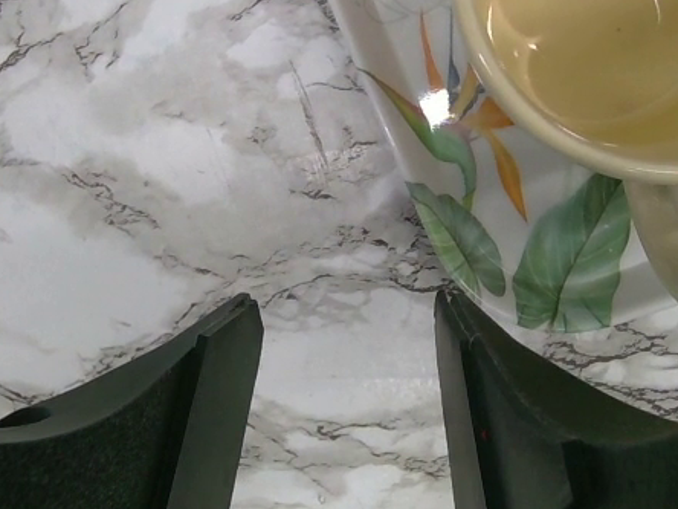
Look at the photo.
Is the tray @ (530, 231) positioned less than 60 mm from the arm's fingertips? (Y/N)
N.
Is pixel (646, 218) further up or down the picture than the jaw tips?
Up.
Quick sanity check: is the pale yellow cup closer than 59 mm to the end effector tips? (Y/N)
N.
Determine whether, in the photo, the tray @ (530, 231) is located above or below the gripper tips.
Above.
